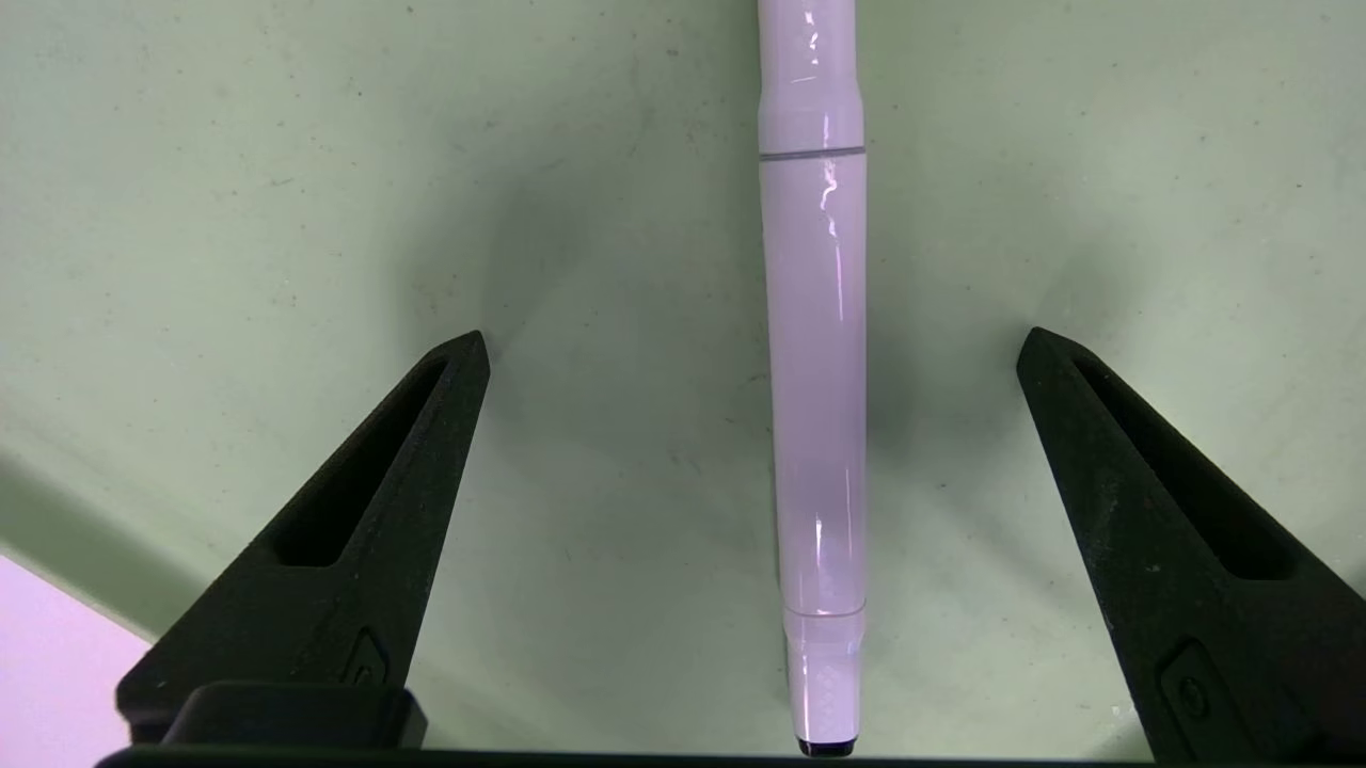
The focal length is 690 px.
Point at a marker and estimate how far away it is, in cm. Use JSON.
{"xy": [815, 372], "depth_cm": 10.9}
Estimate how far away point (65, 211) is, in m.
0.12
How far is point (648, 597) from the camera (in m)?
0.14
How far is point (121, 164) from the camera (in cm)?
11.5
